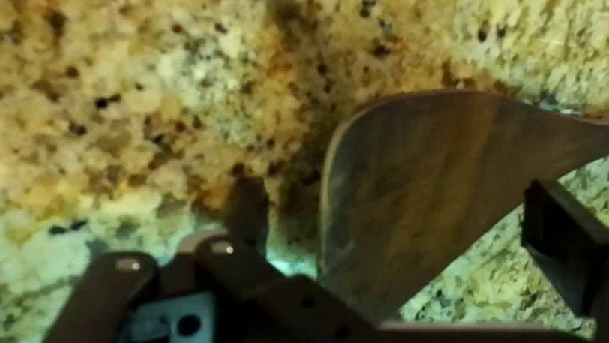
1. depth of the spot at 163,19
Report lengths in mm. Roughly is fine. Just the number.
132
2. Along the viewing direction, how far away is the spatula at 436,182, in mm? Roughly is fine. Just the number.
173
3. Compute the norm of the vector from the spot at 355,138 to the spatula at 436,182. Report lengths in mm. Roughly is fine. Just the number.
41
